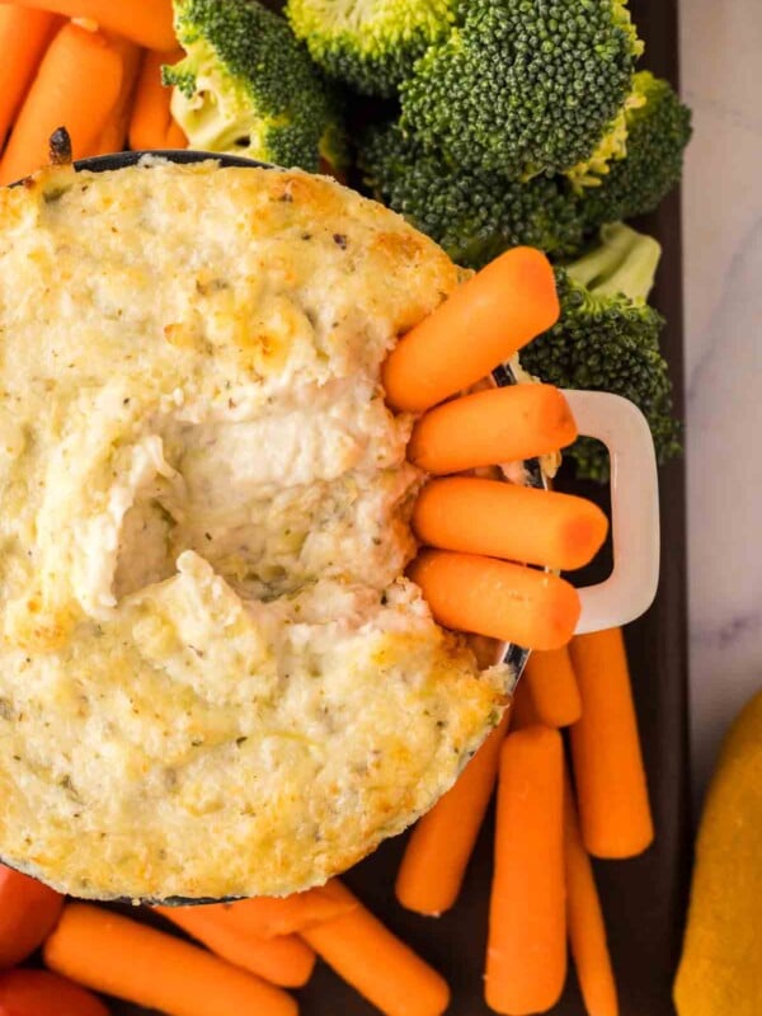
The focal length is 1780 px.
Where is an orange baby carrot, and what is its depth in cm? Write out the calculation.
Position in the image: (607, 749)
Opposite edges: (597, 633), (617, 856)
Size in pixels = √((617 − 597)² + (856 − 633)²) = 224 px
True size ≈ 4.9 cm
Distance = focal length × true size / size in pixels = 1780 × 4.9 / 224 = 38.9 cm
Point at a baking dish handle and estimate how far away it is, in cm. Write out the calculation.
Position in the image: (625, 509)
Opposite edges: (617, 395), (628, 621)
Size in pixels = √((628 − 617)² + (621 − 395)²) = 226 px
True size ≈ 4.2 cm
Distance = focal length × true size / size in pixels = 1780 × 4.2 / 226 = 33.1 cm
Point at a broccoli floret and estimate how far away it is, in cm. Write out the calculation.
Position in the image: (610, 339)
Opposite edges: (605, 227), (607, 476)
Size in pixels = √((607 − 605)² + (476 − 227)²) = 249 px
True size ≈ 5.2 cm
Distance = focal length × true size / size in pixels = 1780 × 5.2 / 249 = 37.2 cm
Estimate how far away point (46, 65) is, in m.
0.38
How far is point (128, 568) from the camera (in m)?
0.31
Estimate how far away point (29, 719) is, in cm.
30.6
